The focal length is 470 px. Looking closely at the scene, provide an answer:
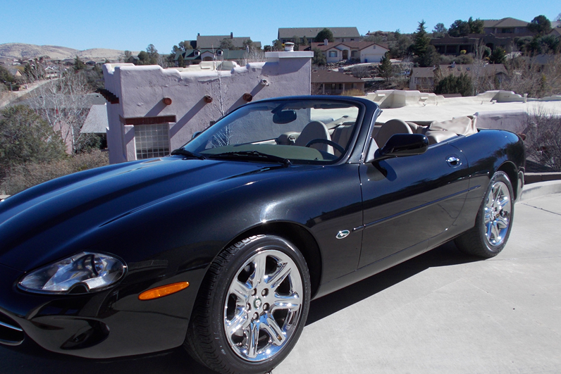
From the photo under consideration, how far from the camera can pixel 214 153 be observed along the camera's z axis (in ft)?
11.1

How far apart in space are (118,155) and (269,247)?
19.0m

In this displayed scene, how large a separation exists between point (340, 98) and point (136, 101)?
15.5 meters

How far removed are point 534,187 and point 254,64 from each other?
559 inches

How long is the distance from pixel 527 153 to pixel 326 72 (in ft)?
168

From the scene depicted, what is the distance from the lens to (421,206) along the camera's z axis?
328cm

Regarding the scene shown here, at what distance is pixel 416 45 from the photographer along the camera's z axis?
76.3m

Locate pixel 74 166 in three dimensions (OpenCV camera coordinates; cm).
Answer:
(-857, -85, 1921)

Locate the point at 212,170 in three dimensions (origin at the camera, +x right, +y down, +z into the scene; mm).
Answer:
(-421, -100, 2896)

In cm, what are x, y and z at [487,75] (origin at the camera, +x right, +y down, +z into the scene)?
(1935, -1044, 4530)

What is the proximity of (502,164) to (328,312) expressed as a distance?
2131 millimetres

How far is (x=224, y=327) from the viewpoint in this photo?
223cm

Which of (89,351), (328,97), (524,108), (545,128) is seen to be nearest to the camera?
(89,351)

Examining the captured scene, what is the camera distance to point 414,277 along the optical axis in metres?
3.84

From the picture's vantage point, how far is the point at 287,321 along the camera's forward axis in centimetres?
257

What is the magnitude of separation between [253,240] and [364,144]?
4.00ft

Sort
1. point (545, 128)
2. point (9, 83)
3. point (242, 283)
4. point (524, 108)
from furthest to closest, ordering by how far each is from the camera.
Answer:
point (9, 83)
point (524, 108)
point (545, 128)
point (242, 283)

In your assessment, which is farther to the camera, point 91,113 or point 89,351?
point 91,113

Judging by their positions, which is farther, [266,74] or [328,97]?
[266,74]

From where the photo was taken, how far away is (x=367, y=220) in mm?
2898

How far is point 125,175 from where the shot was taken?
303 centimetres

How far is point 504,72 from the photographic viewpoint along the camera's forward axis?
157ft
